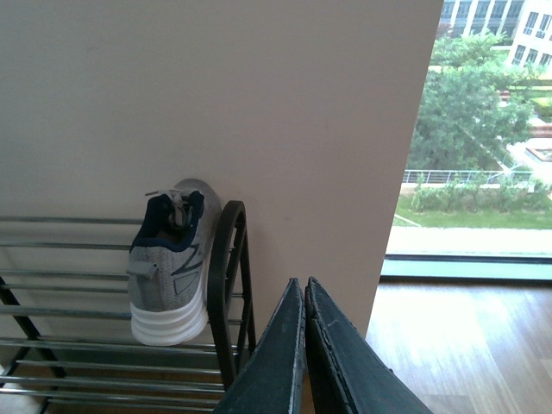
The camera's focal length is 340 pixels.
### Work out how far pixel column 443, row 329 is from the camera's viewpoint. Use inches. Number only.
41.0

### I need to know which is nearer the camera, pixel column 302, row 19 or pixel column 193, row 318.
pixel column 193, row 318

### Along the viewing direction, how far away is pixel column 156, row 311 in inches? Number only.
12.7

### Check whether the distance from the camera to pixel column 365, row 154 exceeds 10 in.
Yep

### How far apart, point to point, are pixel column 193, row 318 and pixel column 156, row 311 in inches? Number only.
1.6

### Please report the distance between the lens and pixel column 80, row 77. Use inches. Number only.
17.7

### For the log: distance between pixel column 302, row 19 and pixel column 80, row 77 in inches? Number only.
11.7

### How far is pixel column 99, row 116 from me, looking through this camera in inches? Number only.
18.8

